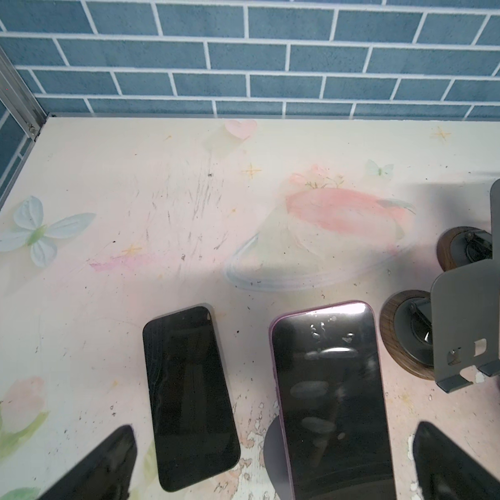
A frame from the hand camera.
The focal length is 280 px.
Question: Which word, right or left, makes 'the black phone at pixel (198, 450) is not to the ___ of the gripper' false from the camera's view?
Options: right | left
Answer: left

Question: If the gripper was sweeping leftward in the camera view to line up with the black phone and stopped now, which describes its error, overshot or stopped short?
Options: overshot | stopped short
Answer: stopped short

